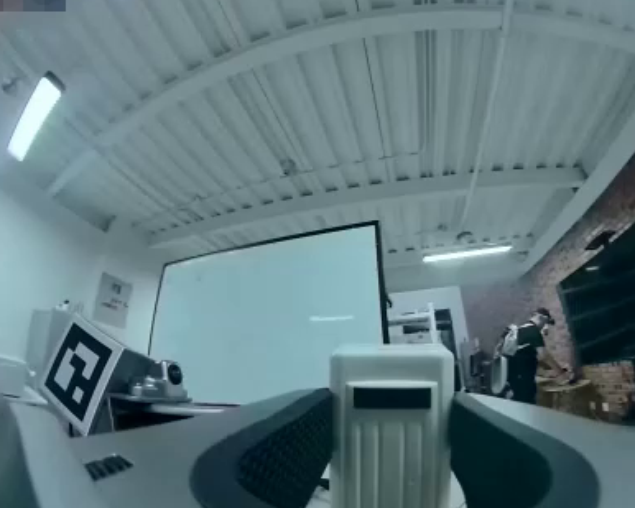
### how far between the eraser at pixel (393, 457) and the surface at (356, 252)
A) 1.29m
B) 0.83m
B

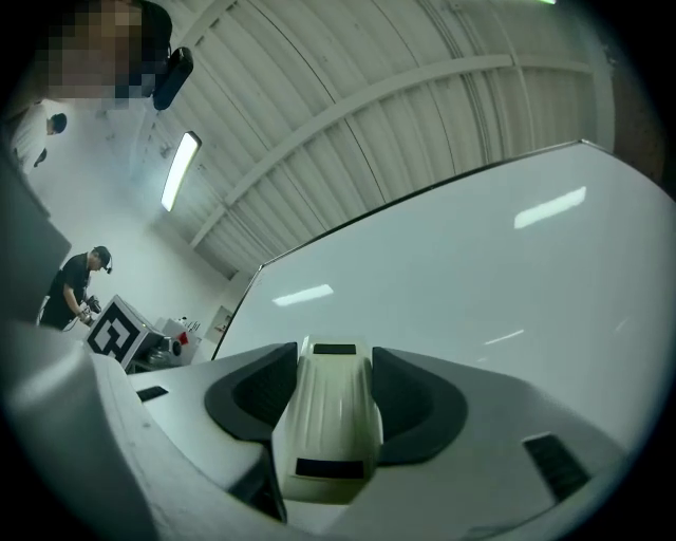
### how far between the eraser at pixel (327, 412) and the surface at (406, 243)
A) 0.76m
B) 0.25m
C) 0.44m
B

